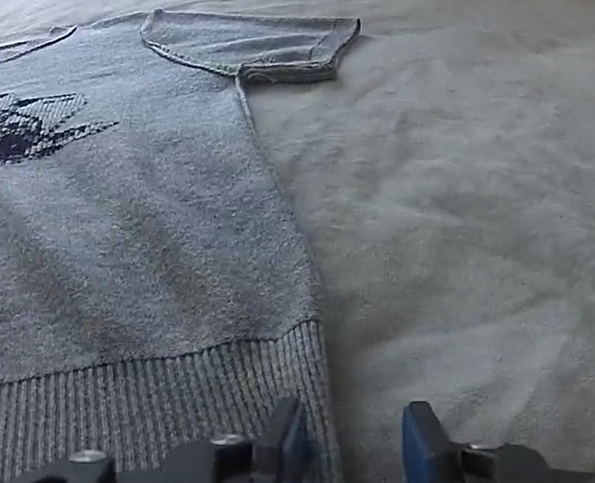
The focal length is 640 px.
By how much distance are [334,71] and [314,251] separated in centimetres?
20.2

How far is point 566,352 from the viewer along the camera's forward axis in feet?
0.600

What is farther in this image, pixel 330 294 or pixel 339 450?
pixel 330 294

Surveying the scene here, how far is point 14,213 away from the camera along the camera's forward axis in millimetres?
273

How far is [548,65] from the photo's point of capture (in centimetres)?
41.4

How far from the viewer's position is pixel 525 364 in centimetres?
18.1

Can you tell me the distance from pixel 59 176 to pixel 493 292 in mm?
211

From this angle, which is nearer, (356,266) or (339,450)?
(339,450)

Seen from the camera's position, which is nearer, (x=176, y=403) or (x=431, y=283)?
(x=176, y=403)

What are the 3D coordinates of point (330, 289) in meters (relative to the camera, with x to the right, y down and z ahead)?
(0.011, 0.016, 0.219)

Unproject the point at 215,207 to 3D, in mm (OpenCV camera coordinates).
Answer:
(-34, -14, 267)

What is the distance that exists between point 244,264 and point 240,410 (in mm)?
75

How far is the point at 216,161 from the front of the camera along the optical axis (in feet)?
0.996

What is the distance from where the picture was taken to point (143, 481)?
0.087m

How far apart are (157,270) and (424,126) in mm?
172

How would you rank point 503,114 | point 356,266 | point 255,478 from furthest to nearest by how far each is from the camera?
point 503,114
point 356,266
point 255,478

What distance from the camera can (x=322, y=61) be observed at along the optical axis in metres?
0.410

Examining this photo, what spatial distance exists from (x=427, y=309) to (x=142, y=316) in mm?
95

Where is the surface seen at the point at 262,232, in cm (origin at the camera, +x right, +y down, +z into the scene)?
(-1.4, -0.3, 24.9)

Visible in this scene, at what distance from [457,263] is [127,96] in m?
0.250

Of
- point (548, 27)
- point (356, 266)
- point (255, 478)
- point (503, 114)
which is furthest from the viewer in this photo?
point (548, 27)

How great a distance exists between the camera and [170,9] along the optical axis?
600 millimetres

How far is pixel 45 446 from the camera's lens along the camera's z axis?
0.162 meters
